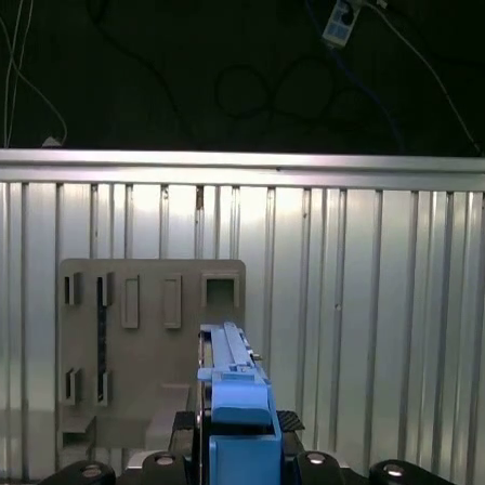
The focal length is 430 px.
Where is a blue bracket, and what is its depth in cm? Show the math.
Location: (246, 457)
Edges: (213, 424), (277, 419)
Span in the image = √((277 - 213)² + (424 - 419)²) = 64 px
True span ≈ 2.0 cm
Distance from the camera = focal length × true span / span in the image = 430 × 2.0 / 64 = 13.4 cm
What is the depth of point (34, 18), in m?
1.302
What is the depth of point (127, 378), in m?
0.484
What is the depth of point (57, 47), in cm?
130.3
